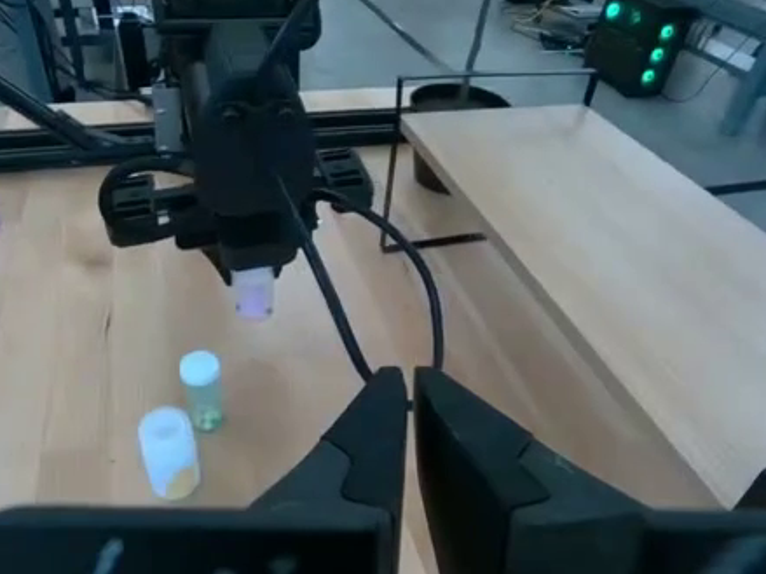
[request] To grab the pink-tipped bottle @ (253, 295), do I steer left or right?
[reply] left
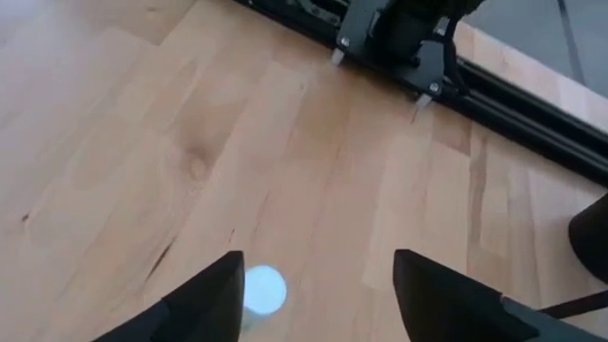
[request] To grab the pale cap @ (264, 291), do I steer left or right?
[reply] left
